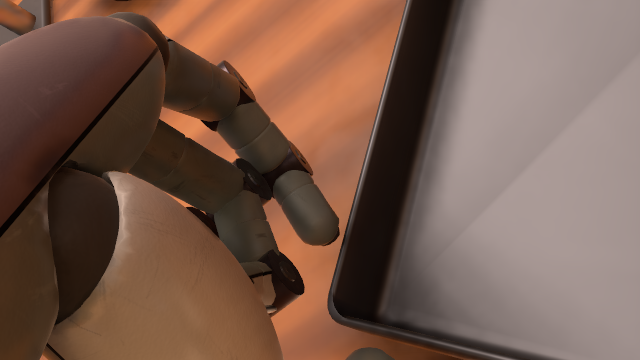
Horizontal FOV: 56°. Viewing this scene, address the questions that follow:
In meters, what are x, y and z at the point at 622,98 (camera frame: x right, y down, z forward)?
(0.092, -0.025, 0.183)

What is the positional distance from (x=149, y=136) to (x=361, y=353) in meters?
0.079

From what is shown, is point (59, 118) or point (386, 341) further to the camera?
point (386, 341)

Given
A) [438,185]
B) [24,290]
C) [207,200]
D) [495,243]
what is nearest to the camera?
[24,290]

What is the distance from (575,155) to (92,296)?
15.3 cm

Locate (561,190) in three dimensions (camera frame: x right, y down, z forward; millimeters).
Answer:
(73, 3, 184)

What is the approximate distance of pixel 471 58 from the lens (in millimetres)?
222

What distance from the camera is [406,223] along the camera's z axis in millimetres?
212

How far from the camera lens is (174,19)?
36.6cm

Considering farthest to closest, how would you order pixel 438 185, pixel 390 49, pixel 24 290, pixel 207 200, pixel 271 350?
pixel 390 49 → pixel 438 185 → pixel 207 200 → pixel 271 350 → pixel 24 290

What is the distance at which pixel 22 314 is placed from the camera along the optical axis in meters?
0.068

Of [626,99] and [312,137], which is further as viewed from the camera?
[312,137]

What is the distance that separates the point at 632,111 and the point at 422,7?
80 millimetres

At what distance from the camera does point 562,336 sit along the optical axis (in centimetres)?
16.9

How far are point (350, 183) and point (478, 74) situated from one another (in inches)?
2.49

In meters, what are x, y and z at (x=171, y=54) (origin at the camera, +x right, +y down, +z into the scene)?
(-0.033, -0.028, 0.135)

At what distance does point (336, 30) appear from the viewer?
27.6cm

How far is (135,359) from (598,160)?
149 mm

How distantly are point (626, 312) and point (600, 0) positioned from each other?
10.3 cm

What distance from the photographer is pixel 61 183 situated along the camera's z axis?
8.1 cm

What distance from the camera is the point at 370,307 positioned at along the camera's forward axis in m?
0.202

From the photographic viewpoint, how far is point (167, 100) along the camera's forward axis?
14.4 cm
